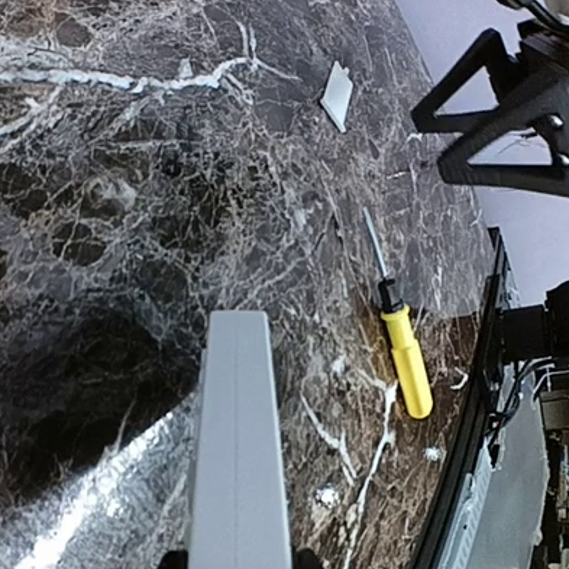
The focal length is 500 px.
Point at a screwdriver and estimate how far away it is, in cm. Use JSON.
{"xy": [406, 356], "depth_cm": 30.4}
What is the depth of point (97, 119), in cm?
16.7
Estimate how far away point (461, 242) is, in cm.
48.5
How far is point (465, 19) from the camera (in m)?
0.516
